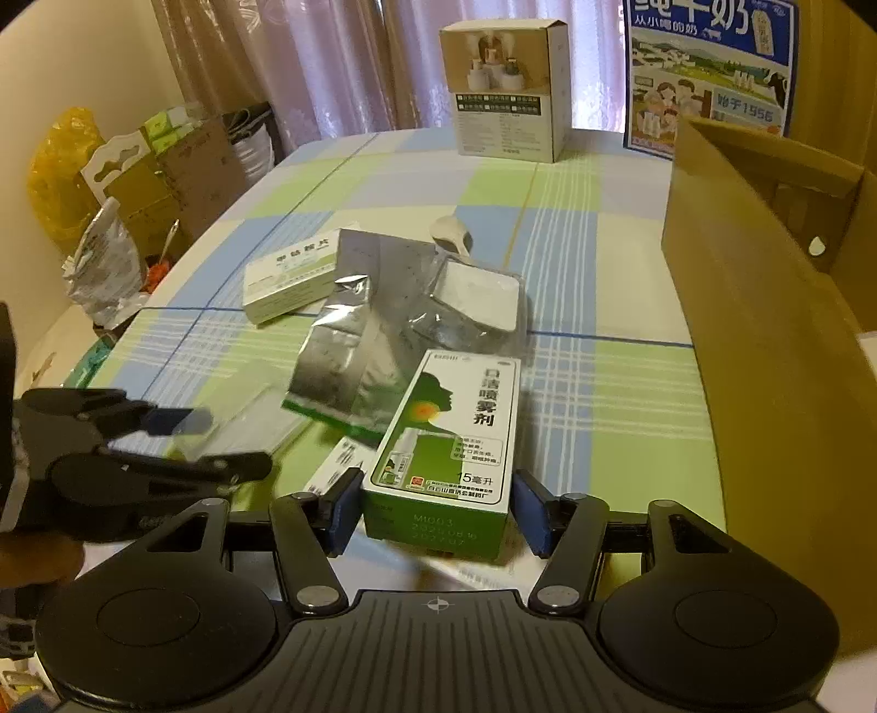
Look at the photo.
1. Give your best guess for how wide the cardboard container at (437, 488) is.
(A) 20 cm (B) 10 cm (C) 2 cm (D) 5 cm
D
2. What is the depth value of the cardboard box at (507, 70)?
(A) 37 cm (B) 13 cm (C) 21 cm
A
3. If I drew a straight line from the cardboard box at (507, 70) to the cardboard container at (437, 488), how long would it be?
(A) 68 cm (B) 32 cm (C) 100 cm (D) 46 cm
D
